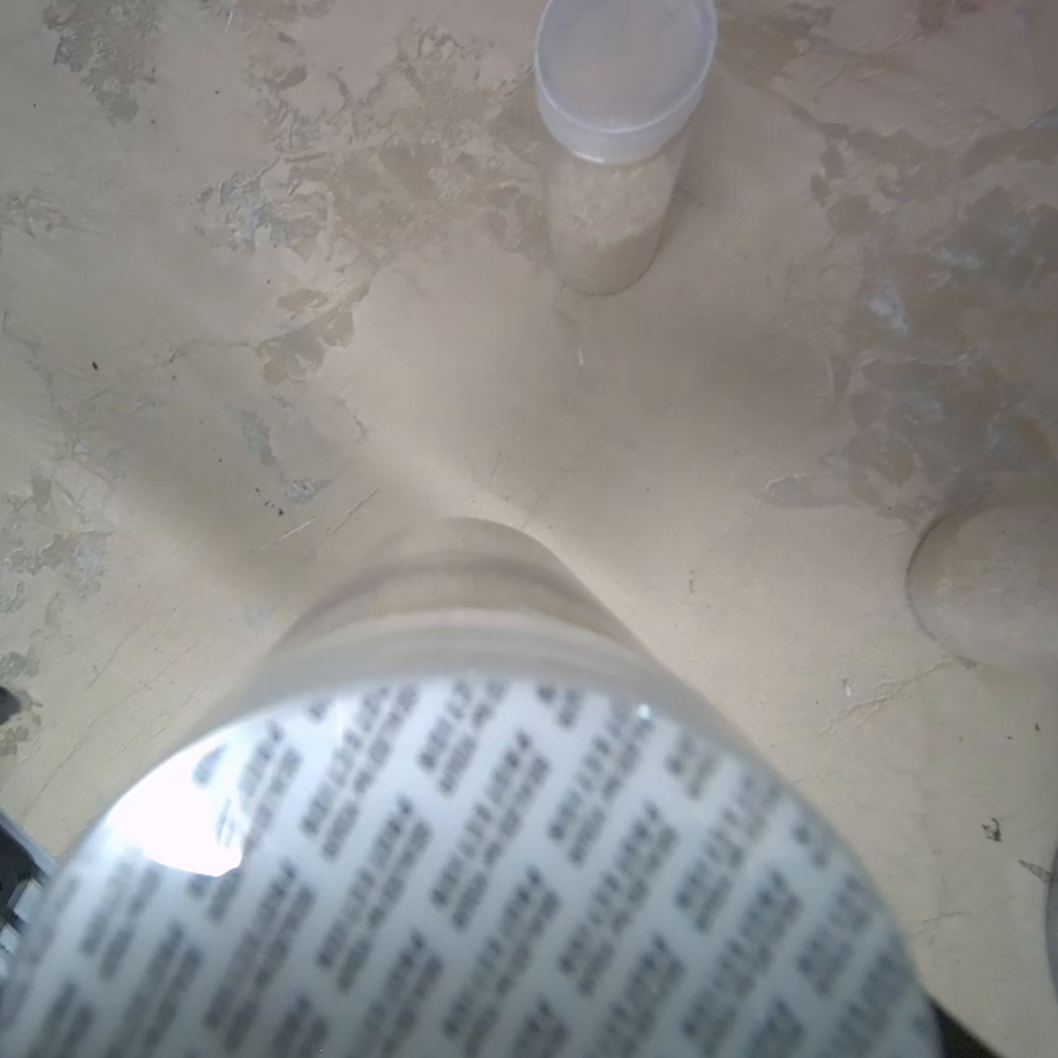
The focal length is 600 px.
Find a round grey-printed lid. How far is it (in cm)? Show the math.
Location: (633, 920)
Opposite edges: (67, 866), (859, 866)
Apparent size = 859 - 67 = 792 px
Physical size ≈ 7.3 cm
Distance from the camera = focal length · physical size / apparent size = 600 · 7.3 / 792 = 5.5 cm
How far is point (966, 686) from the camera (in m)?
0.26
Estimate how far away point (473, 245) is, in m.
0.31
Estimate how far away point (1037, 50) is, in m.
0.27
